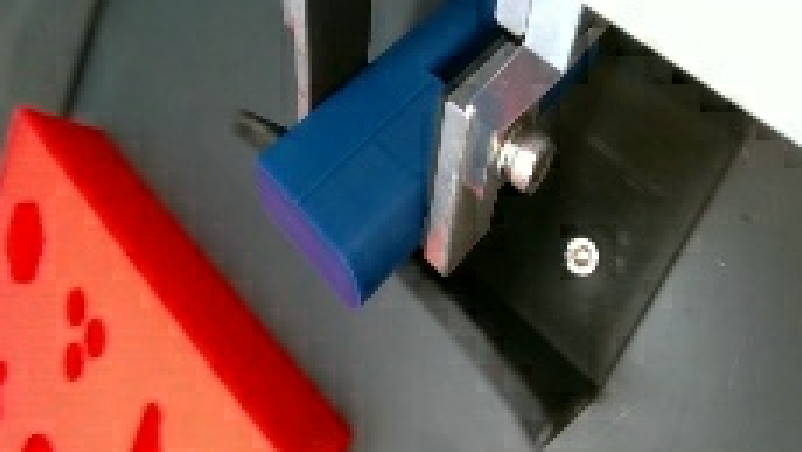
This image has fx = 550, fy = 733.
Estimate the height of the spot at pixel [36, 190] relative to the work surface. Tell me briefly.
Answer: It's 5.0 cm up.
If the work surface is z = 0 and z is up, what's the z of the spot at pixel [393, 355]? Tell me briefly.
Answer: Its height is 0.0 cm.
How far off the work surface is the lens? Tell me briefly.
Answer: It's 20.5 cm up.
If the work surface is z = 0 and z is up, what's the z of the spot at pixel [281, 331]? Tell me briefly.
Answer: Its height is 0.0 cm.
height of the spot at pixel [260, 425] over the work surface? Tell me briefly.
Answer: It's 4.7 cm up.
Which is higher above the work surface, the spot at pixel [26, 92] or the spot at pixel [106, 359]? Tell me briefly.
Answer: The spot at pixel [106, 359] is higher.
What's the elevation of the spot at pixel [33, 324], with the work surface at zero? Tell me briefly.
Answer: It's 5.0 cm up.
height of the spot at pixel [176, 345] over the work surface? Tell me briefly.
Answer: It's 5.0 cm up.
